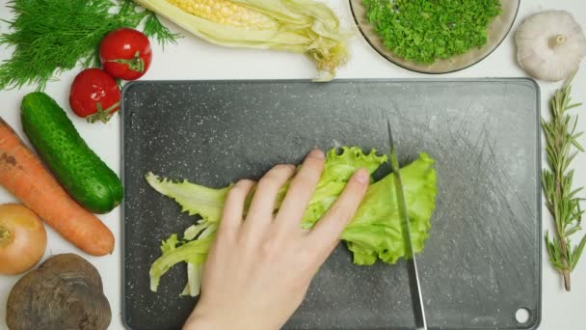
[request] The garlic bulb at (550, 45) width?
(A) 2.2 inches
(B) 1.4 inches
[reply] (A) 2.2 inches
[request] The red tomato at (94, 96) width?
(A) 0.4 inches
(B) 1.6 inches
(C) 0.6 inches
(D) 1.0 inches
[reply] (B) 1.6 inches
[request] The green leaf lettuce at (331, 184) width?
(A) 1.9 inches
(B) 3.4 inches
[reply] (B) 3.4 inches
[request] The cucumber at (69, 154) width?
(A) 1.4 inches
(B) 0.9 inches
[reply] (A) 1.4 inches
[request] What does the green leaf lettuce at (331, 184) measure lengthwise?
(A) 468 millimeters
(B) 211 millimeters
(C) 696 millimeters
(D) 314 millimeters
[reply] (B) 211 millimeters
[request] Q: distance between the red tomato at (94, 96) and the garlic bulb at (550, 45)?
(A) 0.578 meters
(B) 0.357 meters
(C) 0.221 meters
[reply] (B) 0.357 meters
